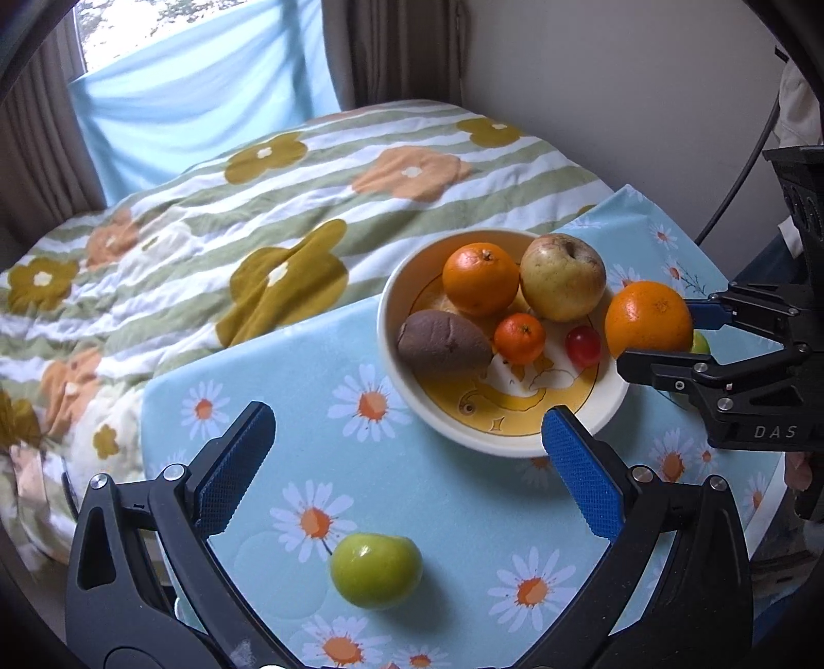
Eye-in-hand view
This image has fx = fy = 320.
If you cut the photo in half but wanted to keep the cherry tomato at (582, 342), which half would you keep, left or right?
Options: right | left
right
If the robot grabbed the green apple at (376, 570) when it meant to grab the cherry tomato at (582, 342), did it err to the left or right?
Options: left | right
left
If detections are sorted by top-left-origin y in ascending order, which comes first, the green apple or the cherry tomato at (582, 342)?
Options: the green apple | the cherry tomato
the cherry tomato
